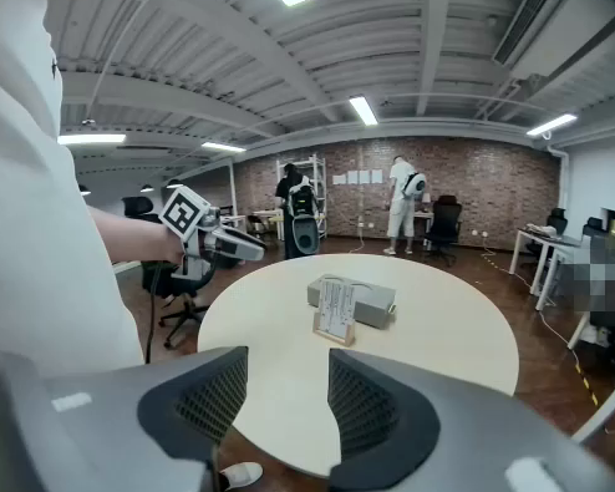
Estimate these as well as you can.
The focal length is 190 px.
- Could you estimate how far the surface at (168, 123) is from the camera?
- 2.88 m
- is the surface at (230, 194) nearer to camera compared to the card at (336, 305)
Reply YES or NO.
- NO
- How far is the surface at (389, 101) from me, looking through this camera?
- 2.40 m
